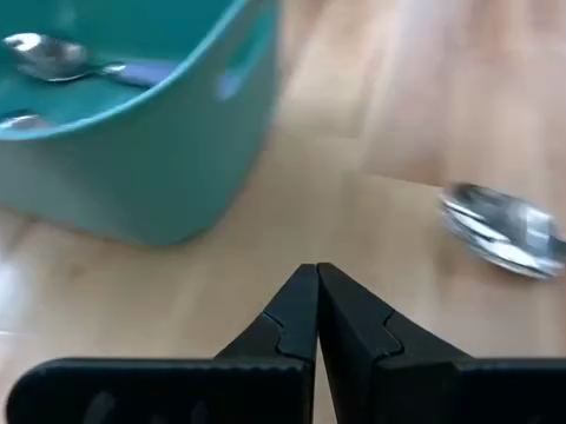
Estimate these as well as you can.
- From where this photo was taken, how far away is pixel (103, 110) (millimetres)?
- 218 millimetres.
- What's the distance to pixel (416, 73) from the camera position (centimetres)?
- 22.3 centimetres.
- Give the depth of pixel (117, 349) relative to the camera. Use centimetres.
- 14.2 centimetres.
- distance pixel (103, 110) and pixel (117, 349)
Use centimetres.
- 14.0 centimetres.
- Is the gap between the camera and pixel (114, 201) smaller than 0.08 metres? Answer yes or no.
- No.
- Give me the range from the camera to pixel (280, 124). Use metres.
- 0.205 metres.
